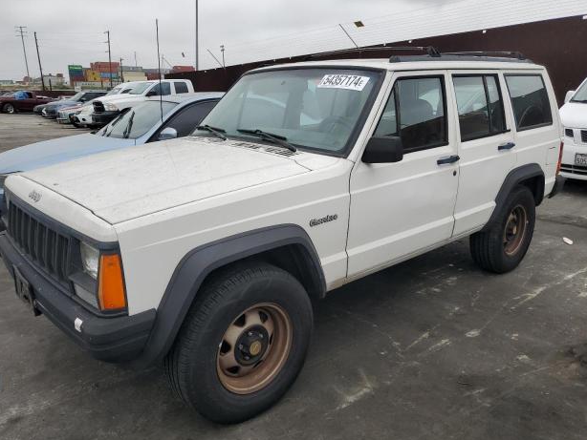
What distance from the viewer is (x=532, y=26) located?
11.9m

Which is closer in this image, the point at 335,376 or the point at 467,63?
the point at 335,376

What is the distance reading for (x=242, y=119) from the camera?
142 inches

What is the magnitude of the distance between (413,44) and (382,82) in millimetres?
12542

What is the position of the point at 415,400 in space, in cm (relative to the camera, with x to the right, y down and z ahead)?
(70, 104, 284)

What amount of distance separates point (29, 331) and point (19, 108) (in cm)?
3330

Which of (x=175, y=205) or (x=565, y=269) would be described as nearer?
(x=175, y=205)

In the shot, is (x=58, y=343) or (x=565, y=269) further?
(x=565, y=269)

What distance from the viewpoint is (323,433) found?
2559 mm

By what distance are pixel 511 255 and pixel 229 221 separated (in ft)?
10.9

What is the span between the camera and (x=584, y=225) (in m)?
6.22

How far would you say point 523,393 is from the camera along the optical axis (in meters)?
2.90

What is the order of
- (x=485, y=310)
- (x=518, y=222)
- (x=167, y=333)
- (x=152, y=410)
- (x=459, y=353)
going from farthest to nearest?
1. (x=518, y=222)
2. (x=485, y=310)
3. (x=459, y=353)
4. (x=152, y=410)
5. (x=167, y=333)

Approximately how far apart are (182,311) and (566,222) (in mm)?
5795

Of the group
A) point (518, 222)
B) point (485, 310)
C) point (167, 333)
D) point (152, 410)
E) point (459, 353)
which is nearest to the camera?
point (167, 333)

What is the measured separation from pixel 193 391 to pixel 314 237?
1.03 m

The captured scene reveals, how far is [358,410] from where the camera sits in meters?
2.74

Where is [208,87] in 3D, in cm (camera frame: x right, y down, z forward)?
(-437, -686, 2535)

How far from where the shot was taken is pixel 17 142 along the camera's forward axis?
15272 millimetres

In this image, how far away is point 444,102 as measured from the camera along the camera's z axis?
142 inches

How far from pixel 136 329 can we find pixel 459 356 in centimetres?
217

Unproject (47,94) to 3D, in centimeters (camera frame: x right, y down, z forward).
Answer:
(-2221, -1129, 4415)

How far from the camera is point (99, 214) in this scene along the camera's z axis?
7.25 feet
